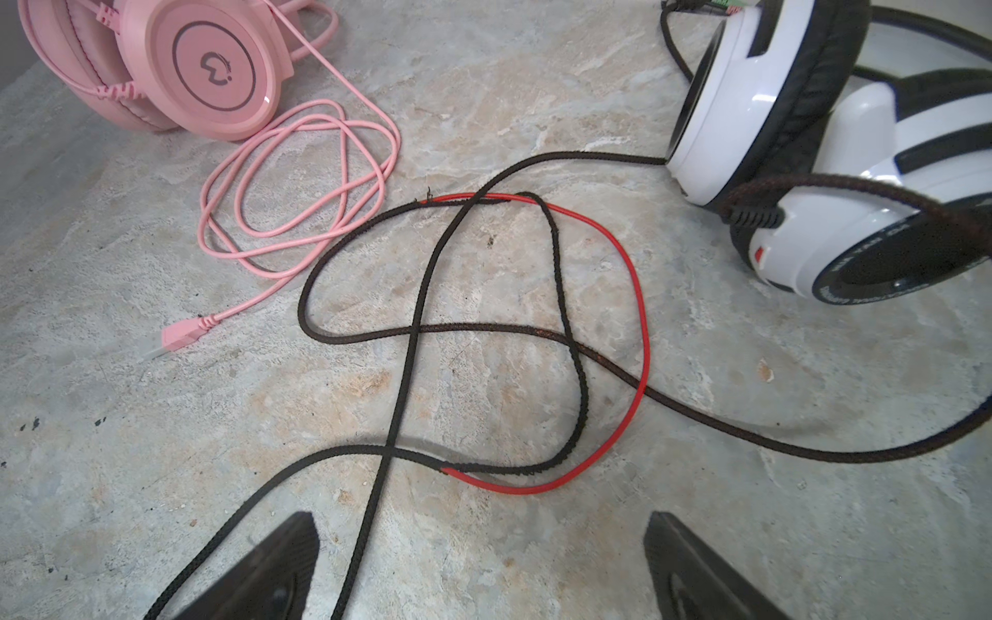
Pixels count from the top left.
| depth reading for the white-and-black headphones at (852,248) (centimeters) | 14.7 |
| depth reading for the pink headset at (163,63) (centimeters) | 26.1 |
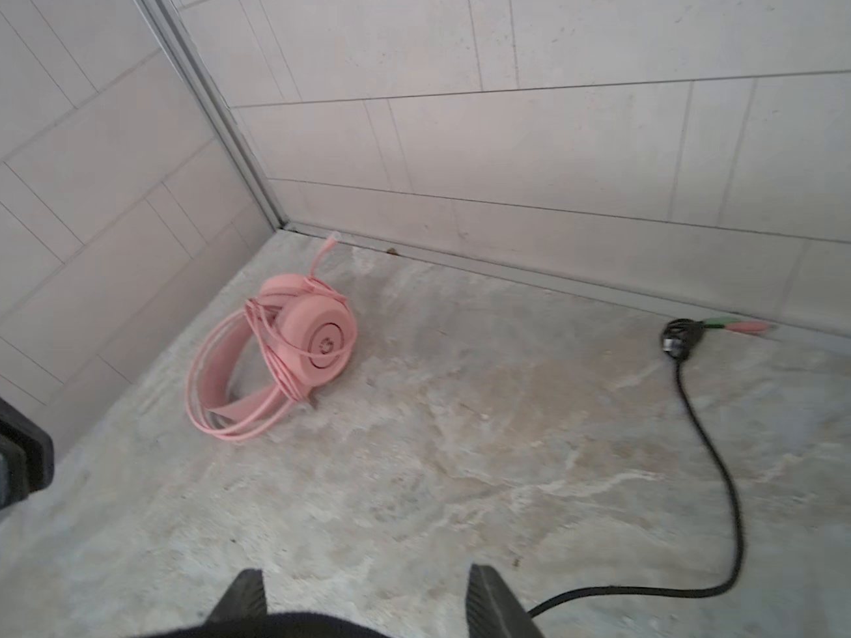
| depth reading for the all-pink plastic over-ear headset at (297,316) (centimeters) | 47.6 |
